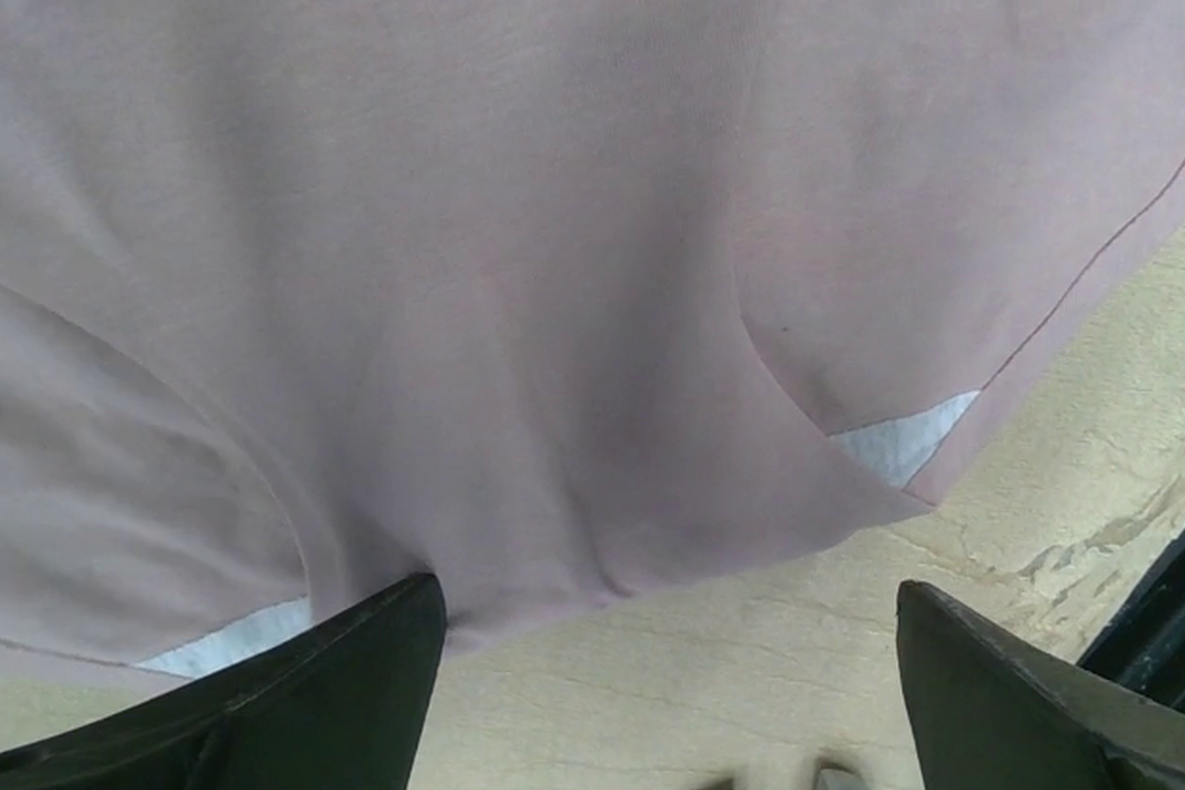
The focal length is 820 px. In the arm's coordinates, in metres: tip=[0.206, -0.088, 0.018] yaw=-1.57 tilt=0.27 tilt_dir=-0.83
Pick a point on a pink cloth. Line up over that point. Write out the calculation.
Pink cloth: at (397, 285)
Where the gripper would land: (657, 552)
Gap right in the image ~ -0.035 m
Gap up in the image ~ 0.059 m
Image right, in the arm's axes = (cos(yaw), sin(yaw)) = (cos(-1.57), sin(-1.57)) = (0.001, -1.000)
Image up, in the arm's axes = (-sin(yaw), cos(yaw)) = (1.000, 0.001)
Move = gap right * image right + gap up * image up = -0.035 * (0.001, -1.000) + 0.059 * (1.000, 0.001) = (0.059, 0.035) m
New position = tip + move = (0.206, -0.088) + (0.059, 0.035) = (0.265, -0.053) m
Distance to move = sqrt(0.059**2 + 0.035**2) = 0.069 m
Lined up to begin with (within 0.02 m)? 0.069 >= 0.02, so no
